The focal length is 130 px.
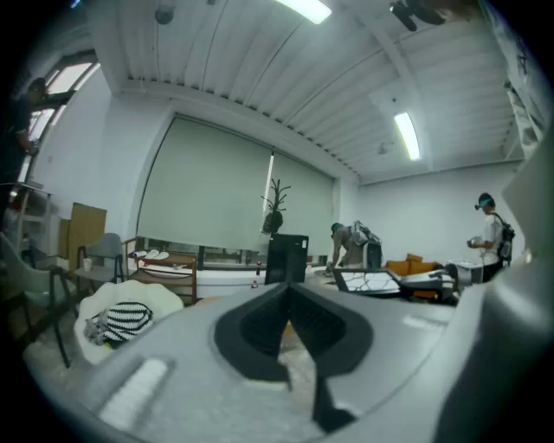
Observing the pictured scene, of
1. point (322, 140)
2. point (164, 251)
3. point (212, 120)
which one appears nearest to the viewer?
point (164, 251)

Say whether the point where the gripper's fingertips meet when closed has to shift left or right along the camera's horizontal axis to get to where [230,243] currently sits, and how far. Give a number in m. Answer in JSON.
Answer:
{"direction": "left", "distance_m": 0.712}

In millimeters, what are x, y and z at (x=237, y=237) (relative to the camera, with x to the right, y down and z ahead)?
(-617, 258, 1824)

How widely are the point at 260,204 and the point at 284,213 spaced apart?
17.75 inches

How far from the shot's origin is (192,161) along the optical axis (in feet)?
4.913

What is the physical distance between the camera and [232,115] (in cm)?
153.2

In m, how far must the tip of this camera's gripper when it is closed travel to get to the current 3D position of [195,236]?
1.810

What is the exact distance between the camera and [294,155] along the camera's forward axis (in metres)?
2.360

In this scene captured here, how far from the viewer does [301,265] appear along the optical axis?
168.3 cm

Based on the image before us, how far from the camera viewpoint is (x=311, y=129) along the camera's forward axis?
6.407 ft

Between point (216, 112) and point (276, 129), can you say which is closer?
point (216, 112)

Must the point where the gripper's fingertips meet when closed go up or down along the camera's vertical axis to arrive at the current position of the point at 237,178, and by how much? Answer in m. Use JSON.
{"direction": "up", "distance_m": 0.662}

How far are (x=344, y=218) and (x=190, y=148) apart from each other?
3.209m

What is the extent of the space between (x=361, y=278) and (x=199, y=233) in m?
1.800

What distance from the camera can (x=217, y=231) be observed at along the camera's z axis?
1.681 m

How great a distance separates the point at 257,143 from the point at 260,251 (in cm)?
178.6

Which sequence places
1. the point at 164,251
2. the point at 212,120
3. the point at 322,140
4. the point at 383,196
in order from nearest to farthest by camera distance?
the point at 164,251
the point at 212,120
the point at 322,140
the point at 383,196

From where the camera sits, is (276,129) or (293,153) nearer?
(276,129)

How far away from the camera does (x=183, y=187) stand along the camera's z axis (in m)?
1.445

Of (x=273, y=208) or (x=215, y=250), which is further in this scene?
(x=215, y=250)

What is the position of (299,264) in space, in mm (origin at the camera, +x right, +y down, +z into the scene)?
(245, 589, 1659)

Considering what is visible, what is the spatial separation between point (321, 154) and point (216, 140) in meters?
1.913

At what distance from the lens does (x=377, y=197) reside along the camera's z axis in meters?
2.951

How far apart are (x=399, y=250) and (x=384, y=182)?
5.714ft

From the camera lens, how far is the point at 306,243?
174.4 centimetres

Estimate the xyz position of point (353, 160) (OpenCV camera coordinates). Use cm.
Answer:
(165.3, -134.3, 258.6)

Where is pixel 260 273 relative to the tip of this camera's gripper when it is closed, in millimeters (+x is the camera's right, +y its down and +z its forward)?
(-309, 787, 1815)
